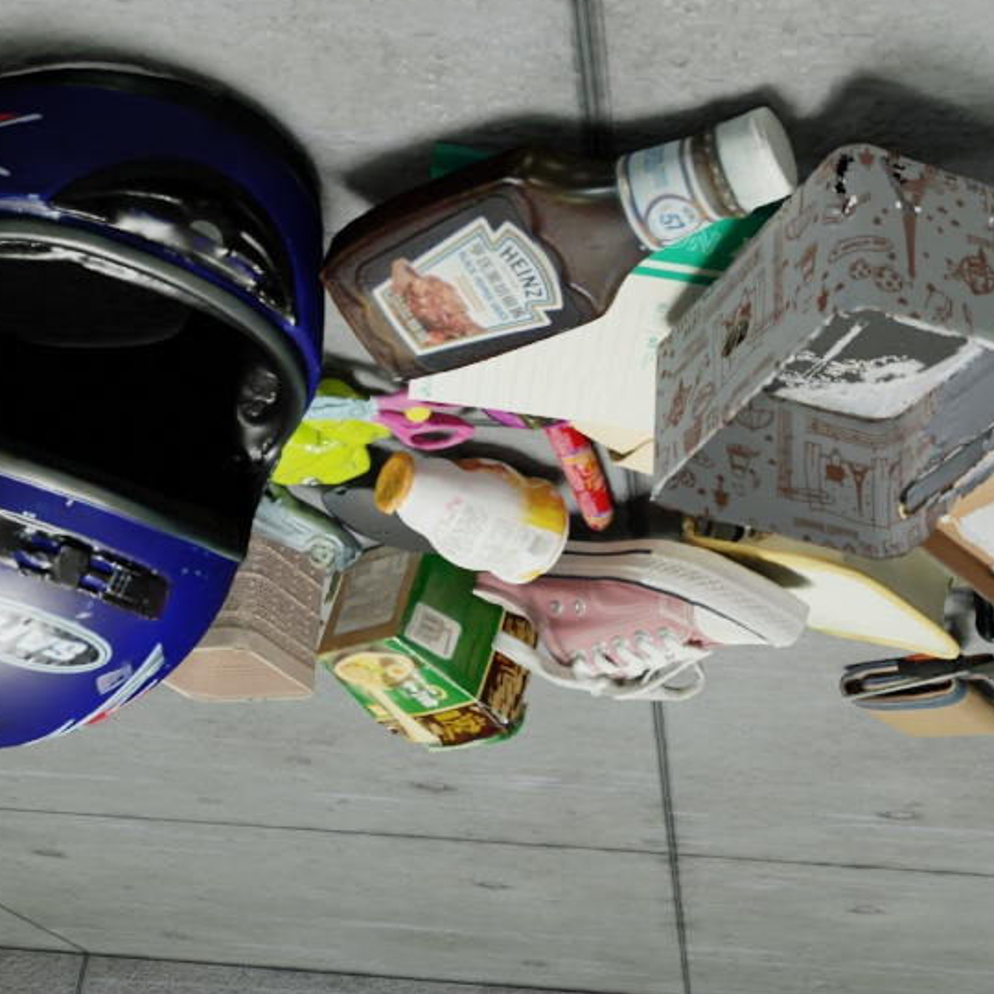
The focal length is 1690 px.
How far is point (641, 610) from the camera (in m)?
0.942
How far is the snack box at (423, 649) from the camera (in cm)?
109.0
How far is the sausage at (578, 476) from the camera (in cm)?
94.2
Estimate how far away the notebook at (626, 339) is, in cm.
75.3
